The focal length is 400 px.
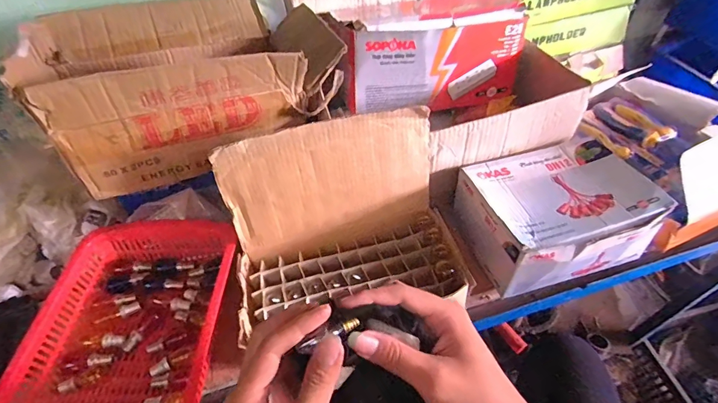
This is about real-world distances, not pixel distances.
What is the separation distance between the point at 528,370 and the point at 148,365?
889 mm

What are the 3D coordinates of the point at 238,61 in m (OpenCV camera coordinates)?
(-0.130, -0.153, 0.430)

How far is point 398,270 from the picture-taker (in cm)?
49.3

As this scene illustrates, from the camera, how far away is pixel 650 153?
56.7 cm

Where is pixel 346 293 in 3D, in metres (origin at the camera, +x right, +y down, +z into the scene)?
(-0.015, 0.109, 0.472)

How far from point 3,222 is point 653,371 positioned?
1278 mm

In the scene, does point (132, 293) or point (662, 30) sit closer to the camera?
point (132, 293)

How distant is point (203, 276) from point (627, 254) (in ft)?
1.807

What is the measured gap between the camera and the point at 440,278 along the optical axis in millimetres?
473

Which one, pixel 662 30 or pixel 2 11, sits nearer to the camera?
pixel 2 11

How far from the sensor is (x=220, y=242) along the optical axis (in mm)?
541

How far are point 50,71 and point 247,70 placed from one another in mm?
244

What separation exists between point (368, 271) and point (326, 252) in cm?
6.8

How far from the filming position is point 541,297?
20.35 inches

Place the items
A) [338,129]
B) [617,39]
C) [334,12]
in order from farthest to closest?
[617,39] → [334,12] → [338,129]

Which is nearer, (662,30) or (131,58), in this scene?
(131,58)

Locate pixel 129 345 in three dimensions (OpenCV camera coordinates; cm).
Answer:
(-26.9, 16.9, 46.5)

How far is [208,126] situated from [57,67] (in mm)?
188

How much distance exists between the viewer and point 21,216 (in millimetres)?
507

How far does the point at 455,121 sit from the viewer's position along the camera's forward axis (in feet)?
2.151

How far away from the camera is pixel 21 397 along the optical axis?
40.4 cm

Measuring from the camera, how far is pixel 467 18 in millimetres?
539

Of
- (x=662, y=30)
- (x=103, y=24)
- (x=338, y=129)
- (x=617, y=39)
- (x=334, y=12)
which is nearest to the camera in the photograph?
(x=338, y=129)
